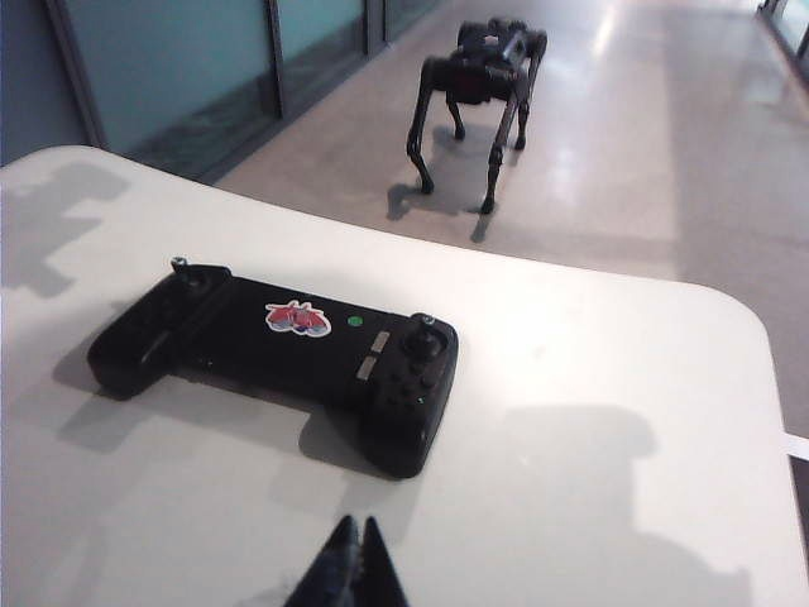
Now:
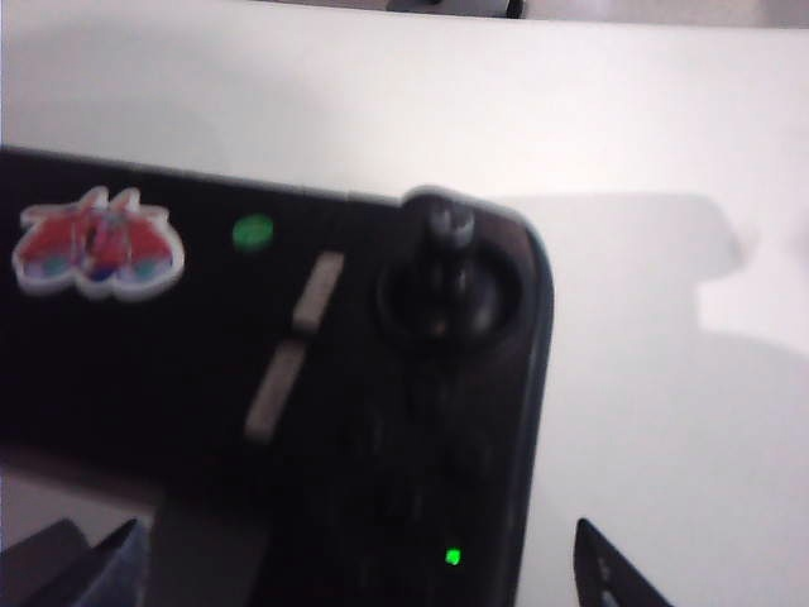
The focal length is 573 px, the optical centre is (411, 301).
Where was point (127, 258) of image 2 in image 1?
[309, 325]
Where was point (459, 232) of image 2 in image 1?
[429, 323]
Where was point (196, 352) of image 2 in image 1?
[338, 355]
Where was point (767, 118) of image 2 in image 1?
[561, 303]
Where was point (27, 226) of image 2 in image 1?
[269, 310]
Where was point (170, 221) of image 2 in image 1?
[324, 315]
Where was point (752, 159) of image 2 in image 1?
[551, 319]
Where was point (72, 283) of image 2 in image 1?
[291, 330]
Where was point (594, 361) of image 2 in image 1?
[475, 382]
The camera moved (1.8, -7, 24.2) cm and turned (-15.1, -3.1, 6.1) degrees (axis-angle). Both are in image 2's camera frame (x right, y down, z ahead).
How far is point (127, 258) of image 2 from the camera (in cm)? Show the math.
In image 1: (309, 325)
Lens distortion: small
With the camera's turn undone = (309, 325) rotated by (15.1, 3.1, -6.1) degrees = (334, 182)
Disparity in x = 334 - 127 = 207 px
Pixels from centre = 334 - 411 = -77 px
Depth = (focal length * move right - pixels from centre * move ahead) / disparity = (573 * 1.8 - (-77) * 24.2) / 207 = (1031.4 - (-1863.4)) / 207 = 2894.8 / 207 = 14.0 cm
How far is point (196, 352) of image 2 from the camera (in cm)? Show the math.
In image 1: (338, 355)
Lens distortion: small
With the camera's turn undone = (338, 355) rotated by (15.1, 3.1, -6.1) degrees = (367, 209)
Disparity in x = 367 - 196 = 171 px
Pixels from centre = 367 - 411 = -44 px
Depth = (focal length * move right - pixels from centre * move ahead) / disparity = (573 * 1.8 - (-44) * 24.2) / 171 = (1031.4 - (-1064.8)) / 171 = 2096.2 / 171 = 12.3 cm
